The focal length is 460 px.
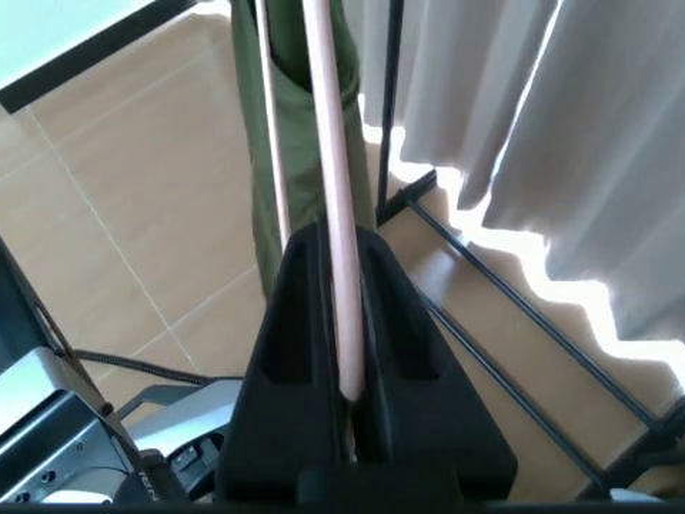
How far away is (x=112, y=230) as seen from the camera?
129.3 cm

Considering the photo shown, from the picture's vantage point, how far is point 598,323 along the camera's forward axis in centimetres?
103.7

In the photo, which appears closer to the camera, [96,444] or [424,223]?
[96,444]

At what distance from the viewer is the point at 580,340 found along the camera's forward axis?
1026mm

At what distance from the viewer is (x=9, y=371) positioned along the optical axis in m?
0.382

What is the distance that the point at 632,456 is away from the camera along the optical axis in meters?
0.904

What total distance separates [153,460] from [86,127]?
4.589 ft

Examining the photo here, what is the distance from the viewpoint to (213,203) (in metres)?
1.290

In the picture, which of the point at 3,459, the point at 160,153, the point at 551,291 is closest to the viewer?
the point at 3,459

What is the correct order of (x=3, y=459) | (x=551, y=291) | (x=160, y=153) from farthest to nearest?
1. (x=160, y=153)
2. (x=551, y=291)
3. (x=3, y=459)

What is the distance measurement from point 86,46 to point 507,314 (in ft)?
5.357

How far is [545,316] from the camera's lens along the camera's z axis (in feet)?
3.462

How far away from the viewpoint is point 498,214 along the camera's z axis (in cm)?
110.2

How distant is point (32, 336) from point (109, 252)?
3.101 ft

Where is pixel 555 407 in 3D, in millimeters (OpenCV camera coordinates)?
(429, 305, 972)

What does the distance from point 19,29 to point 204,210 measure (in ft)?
3.041

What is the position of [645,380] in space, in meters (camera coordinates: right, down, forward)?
(0.606, 0.248, 0.978)

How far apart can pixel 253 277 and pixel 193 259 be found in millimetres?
181

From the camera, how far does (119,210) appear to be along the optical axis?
1320mm

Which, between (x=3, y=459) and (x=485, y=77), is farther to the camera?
(x=485, y=77)

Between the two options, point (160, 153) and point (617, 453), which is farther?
point (160, 153)

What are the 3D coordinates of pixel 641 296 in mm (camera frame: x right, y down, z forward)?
(585, 77, 959)

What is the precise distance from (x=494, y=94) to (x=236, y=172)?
2.456 feet
